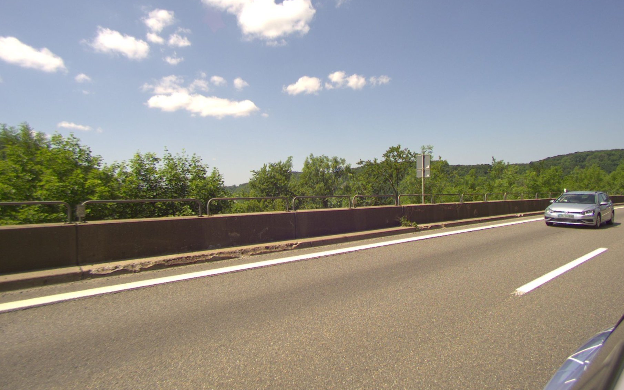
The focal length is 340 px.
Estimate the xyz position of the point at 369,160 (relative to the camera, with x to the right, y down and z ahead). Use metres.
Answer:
(5.12, -3.03, 30.67)

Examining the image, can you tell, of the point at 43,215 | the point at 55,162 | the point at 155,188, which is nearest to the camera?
the point at 43,215

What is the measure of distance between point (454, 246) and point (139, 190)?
1129cm

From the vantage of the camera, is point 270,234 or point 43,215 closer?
point 270,234

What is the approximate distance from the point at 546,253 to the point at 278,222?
6409 mm

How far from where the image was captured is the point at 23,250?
5546 mm

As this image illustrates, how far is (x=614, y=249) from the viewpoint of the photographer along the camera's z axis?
867 cm

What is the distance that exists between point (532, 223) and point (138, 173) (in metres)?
16.3

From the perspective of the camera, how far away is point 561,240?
34.1ft

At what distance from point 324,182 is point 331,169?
7.82 ft

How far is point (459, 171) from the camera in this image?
97.5ft

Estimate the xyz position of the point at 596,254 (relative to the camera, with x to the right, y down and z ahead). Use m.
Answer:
(6.55, 1.31, 8.07)

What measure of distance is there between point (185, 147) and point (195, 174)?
1.36 m

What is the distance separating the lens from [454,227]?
1300 centimetres

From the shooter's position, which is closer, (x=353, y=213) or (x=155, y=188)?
(x=353, y=213)

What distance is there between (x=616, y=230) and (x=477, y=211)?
195 inches

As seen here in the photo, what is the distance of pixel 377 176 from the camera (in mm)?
30976

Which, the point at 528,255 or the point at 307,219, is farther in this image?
the point at 307,219

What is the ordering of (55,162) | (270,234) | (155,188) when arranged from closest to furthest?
1. (270,234)
2. (55,162)
3. (155,188)

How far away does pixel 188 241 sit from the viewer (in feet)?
24.2

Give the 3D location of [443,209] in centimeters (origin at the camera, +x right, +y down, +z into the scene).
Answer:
(548, 60, 1440)

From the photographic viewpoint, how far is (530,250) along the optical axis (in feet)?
27.9

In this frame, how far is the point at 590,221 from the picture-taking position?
1353cm
